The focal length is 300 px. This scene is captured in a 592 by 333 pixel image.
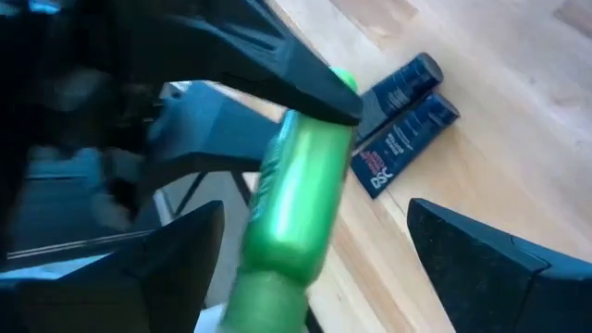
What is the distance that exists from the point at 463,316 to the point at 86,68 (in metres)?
0.14

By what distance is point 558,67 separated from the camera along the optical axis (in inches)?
7.48

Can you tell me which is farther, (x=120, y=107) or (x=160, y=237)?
(x=120, y=107)

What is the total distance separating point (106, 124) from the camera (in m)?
0.11

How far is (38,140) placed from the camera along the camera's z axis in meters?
0.10

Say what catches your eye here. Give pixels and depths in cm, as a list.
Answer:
- bottle (296, 193): 8.9 cm

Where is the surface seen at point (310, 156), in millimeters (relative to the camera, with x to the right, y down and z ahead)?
(4, -3, 94)

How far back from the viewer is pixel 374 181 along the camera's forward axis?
0.900 feet

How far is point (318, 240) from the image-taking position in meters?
0.09

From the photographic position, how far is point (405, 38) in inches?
10.27

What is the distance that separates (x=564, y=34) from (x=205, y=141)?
229 mm

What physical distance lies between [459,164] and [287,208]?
194 mm

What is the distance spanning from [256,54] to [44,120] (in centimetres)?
7.6

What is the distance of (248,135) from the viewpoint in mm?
121

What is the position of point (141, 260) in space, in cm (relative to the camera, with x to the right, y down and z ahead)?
(-3.3, 2.0, 6.4)

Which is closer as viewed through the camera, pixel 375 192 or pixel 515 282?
pixel 515 282

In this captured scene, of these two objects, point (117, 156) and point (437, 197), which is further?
point (437, 197)

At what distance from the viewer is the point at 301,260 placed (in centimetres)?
8.4
